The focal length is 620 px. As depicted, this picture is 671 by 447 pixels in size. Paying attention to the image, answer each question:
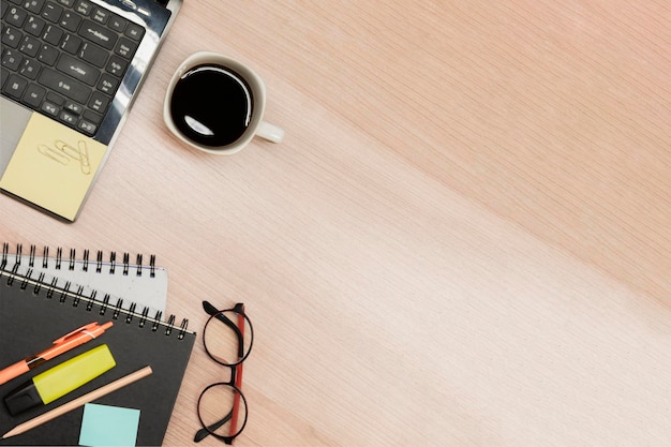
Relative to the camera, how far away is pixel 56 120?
0.68 m

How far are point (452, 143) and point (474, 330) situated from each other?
0.23m

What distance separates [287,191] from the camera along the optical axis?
0.73 metres

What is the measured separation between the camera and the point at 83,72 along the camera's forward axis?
675mm

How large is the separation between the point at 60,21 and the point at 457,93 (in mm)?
454

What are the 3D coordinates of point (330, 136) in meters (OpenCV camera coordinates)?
(-0.01, -0.10, 0.73)

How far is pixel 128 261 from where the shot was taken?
0.71m

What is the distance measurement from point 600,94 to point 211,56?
47cm

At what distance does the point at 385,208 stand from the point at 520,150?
18 cm

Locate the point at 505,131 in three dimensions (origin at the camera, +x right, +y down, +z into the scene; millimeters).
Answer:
(207, -112, 758)

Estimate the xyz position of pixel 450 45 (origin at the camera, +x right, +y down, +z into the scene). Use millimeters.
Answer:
(138, -213, 746)

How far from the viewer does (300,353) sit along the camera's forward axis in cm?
75

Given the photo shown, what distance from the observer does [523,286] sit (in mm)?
768

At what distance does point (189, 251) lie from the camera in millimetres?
724

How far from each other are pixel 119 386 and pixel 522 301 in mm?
487

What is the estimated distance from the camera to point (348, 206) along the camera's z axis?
745 millimetres

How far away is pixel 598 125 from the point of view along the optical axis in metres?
0.77

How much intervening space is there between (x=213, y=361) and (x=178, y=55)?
36 centimetres
